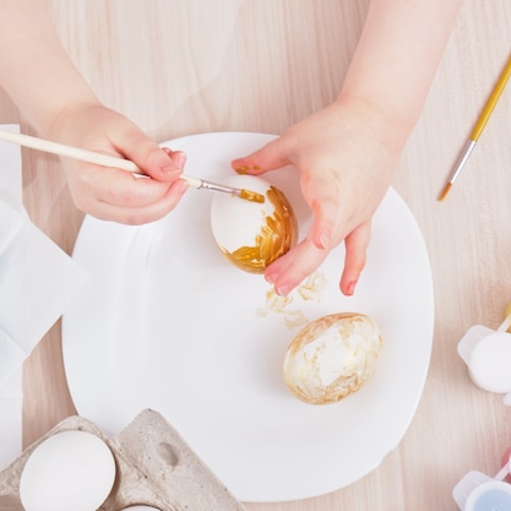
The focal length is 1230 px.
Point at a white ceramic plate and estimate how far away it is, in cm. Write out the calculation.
Pixel: (243, 338)
Opposite edges: (85, 291), (419, 397)
Span in pixels = sqrt((419 - 85)^2 + (397 - 291)^2) = 350 px
True span: about 20.2 cm
Distance from the camera = focal length * true span / span in pixels = 1230 * 20.2 / 350 = 71.0 cm
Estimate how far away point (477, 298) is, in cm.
71.8
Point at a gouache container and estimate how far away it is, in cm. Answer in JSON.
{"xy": [499, 362], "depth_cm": 69.5}
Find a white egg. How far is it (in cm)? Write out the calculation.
Pixel: (253, 224)
Opposite edges: (234, 175), (267, 265)
Span in pixels = sqrt((267 - 234)^2 + (265 - 175)^2) = 96 px
True span: about 5.3 cm
Distance from the camera = focal length * true span / span in pixels = 1230 * 5.3 / 96 = 67.9 cm
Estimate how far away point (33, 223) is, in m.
0.730
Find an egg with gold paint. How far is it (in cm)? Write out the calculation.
Pixel: (332, 357)
Opposite edges: (289, 390), (376, 325)
Span in pixels = sqrt((376 - 289)^2 + (390 - 325)^2) = 109 px
True span: about 5.9 cm
Distance from the camera = focal length * true span / span in pixels = 1230 * 5.9 / 109 = 66.6 cm
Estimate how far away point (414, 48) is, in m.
0.701
